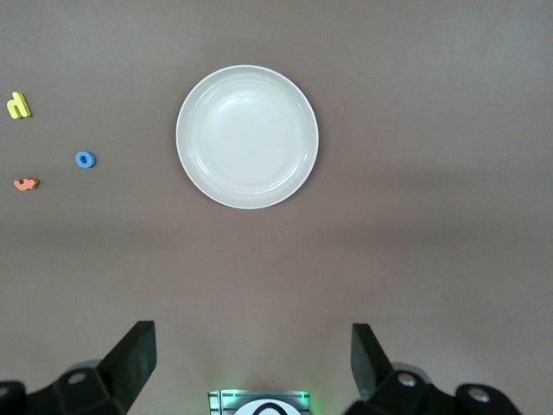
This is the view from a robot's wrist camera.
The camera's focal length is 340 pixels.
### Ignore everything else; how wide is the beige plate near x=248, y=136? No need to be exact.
20 centimetres

